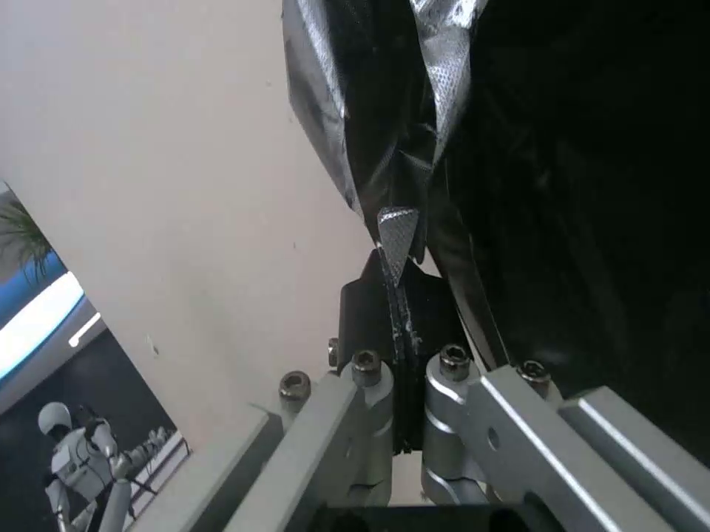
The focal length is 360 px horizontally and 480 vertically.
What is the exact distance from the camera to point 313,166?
450 mm

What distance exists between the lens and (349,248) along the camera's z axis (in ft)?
1.549

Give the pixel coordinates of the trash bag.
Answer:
(384,148)

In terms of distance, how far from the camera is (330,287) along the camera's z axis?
20.90 inches

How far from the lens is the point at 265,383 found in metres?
0.836
